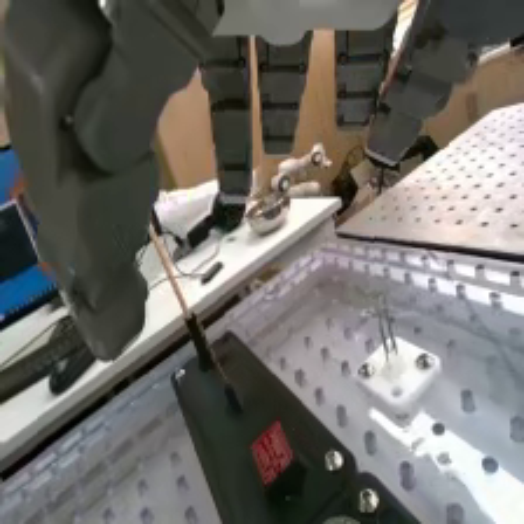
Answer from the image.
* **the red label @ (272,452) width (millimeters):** 18
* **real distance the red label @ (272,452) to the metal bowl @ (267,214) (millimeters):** 652
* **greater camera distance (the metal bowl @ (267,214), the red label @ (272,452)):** metal bowl
